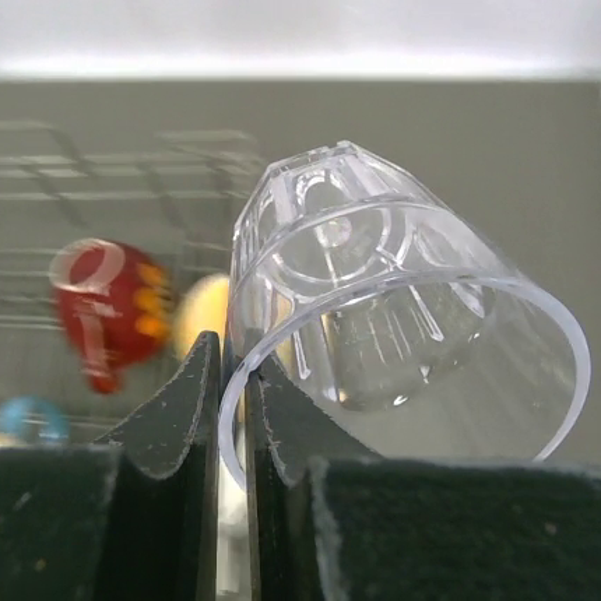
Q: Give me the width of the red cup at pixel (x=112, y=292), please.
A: about 9.5 centimeters
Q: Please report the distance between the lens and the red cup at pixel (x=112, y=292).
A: about 44.9 centimeters
